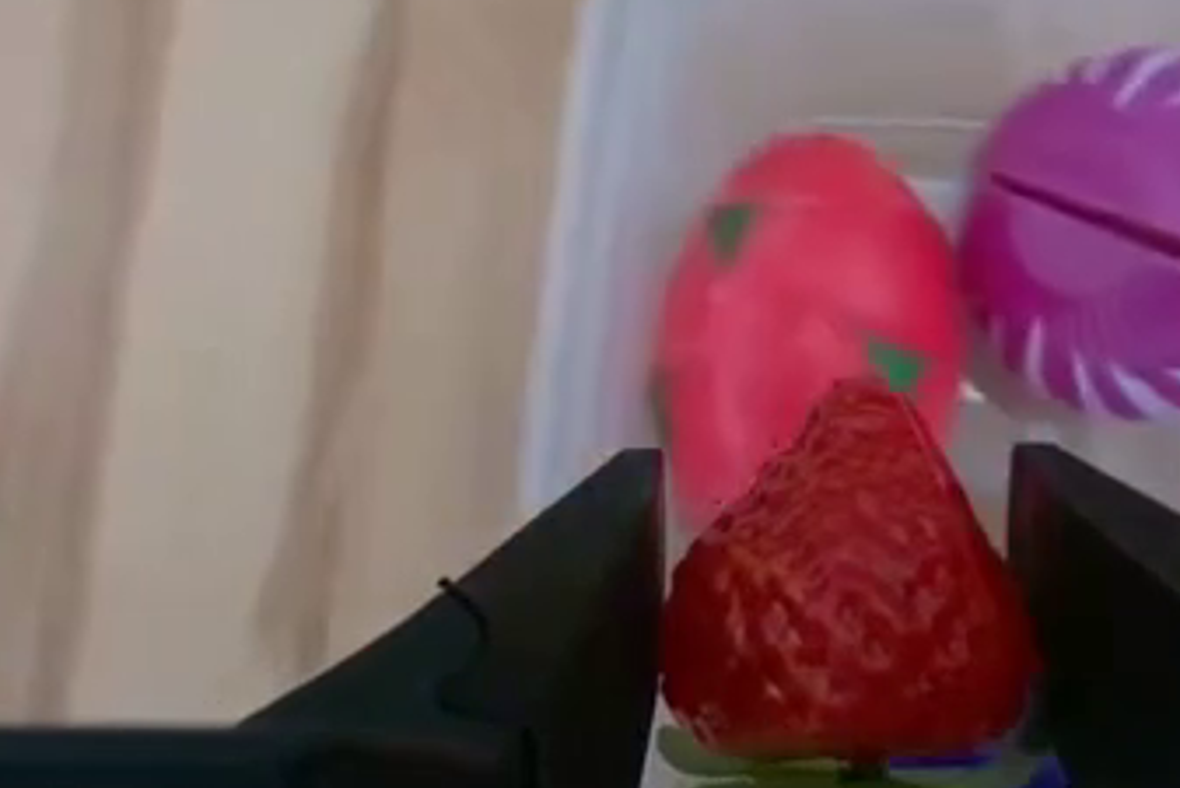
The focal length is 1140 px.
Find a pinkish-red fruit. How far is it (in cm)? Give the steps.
Location: (786, 295)
Endpoints: (651, 364), (953, 252)
Span in the image = √((953 − 651)² + (364 − 252)²) = 322 px
True span ≈ 4.7 cm
Depth = focal length × true span ÷ span in the image = 1140 × 4.7 ÷ 322 = 16.6 cm
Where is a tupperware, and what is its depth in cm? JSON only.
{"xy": [618, 50], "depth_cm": 15.7}
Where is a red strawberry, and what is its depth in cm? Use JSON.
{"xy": [849, 593], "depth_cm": 8.6}
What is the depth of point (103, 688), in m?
0.205
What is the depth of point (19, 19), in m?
0.223
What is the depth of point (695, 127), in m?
0.209
